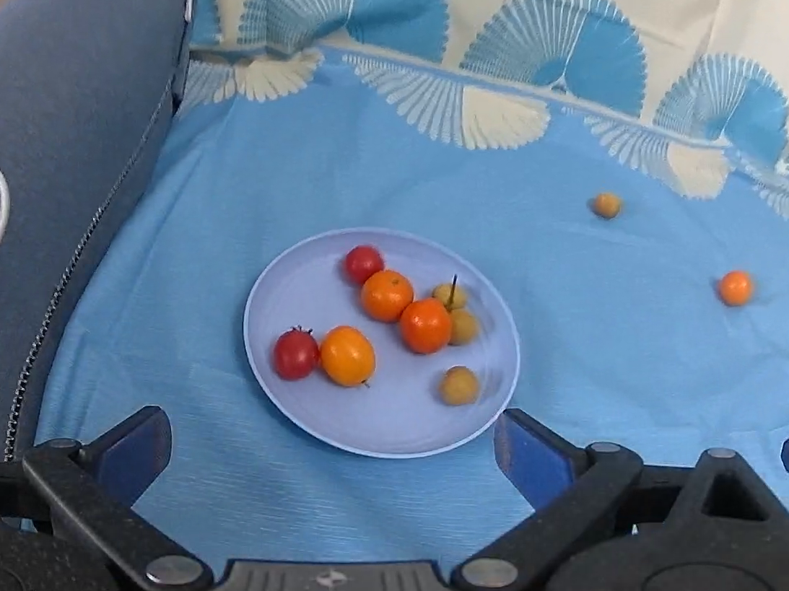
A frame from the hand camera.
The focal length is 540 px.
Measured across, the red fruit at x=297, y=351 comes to 1.3 inches.
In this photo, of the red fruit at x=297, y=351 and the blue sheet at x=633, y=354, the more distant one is the blue sheet.
